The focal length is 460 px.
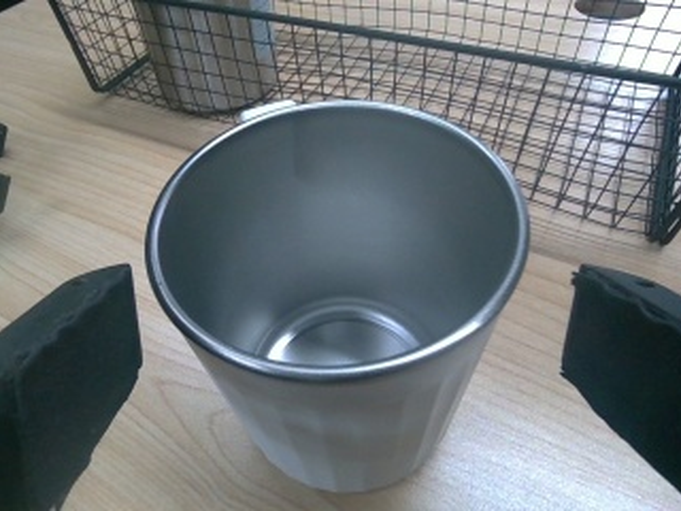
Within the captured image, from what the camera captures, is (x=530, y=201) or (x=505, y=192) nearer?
(x=505, y=192)

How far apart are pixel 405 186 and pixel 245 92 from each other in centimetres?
20.0

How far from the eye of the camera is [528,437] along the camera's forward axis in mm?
173

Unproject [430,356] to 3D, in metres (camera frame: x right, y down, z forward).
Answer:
(0.016, 0.018, 0.083)

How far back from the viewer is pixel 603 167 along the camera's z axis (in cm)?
25.9

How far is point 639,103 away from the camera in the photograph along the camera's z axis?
0.294 meters

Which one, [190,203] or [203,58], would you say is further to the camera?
[203,58]

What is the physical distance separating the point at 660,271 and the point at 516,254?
0.161m

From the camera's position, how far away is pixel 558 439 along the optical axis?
0.172 m

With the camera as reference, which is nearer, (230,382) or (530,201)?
(230,382)

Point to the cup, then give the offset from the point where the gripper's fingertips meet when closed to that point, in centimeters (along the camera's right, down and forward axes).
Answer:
(339,288), offset (-0.2, 0.7, 7.4)

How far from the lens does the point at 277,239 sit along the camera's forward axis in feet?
0.534

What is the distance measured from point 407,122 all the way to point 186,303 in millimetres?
78

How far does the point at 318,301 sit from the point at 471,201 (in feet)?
0.271

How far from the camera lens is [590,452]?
16.9 cm

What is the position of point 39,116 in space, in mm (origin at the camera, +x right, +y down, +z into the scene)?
(-225, -104, 329)

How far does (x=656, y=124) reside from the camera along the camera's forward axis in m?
0.275

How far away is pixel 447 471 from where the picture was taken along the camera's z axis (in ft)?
0.541
